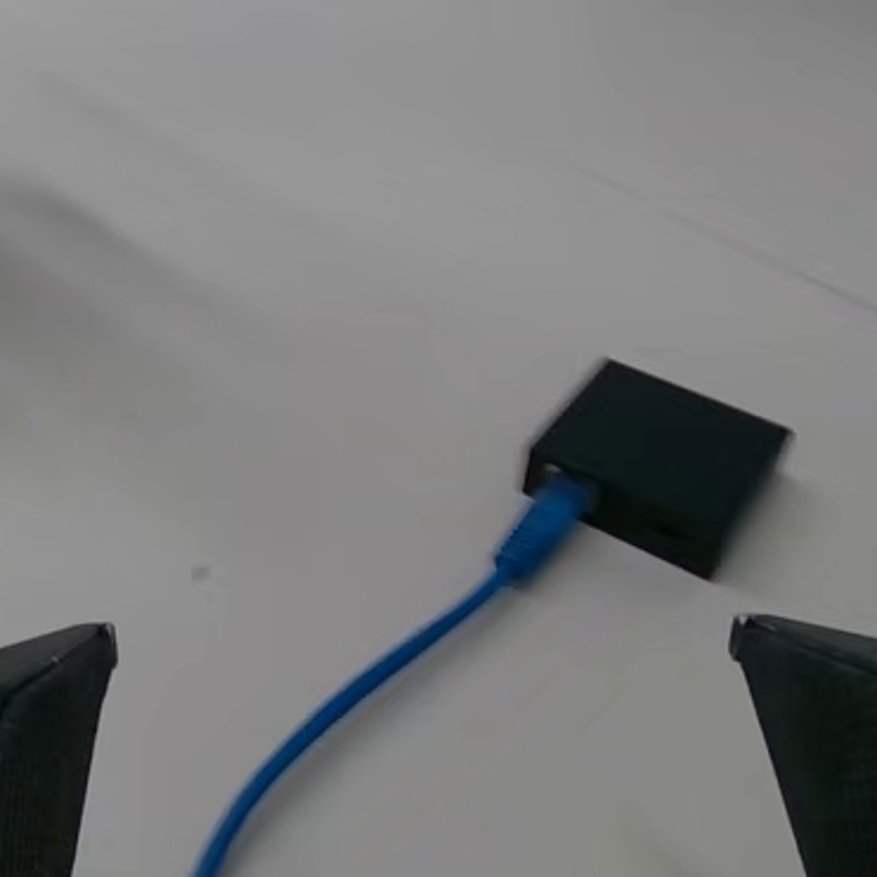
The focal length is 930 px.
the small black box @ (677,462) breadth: 1.9 in
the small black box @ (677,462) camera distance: 8.5 in
